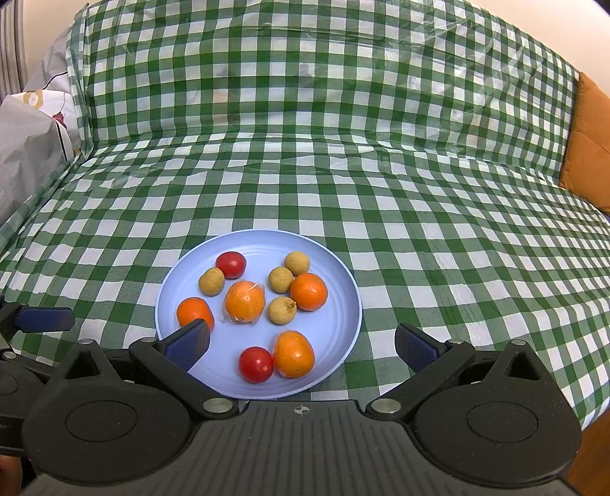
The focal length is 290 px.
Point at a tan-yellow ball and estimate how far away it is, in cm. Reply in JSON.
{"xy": [212, 279], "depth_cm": 27.9}
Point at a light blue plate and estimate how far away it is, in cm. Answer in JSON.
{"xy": [331, 327], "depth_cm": 26.6}
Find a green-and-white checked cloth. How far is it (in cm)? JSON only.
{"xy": [399, 133], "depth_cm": 59.5}
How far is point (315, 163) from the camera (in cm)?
49.3
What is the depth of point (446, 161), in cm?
54.7
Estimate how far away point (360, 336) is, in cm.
26.7
